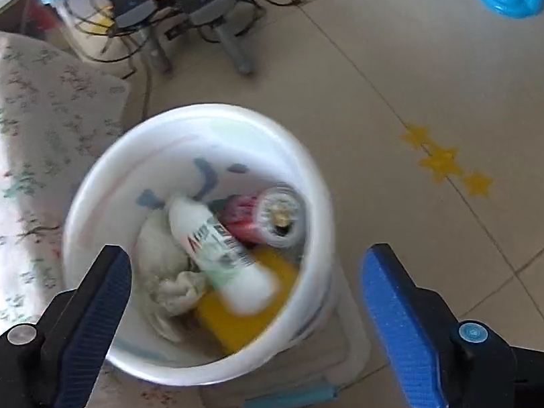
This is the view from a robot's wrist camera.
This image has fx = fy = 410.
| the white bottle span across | 3.6 centimetres |
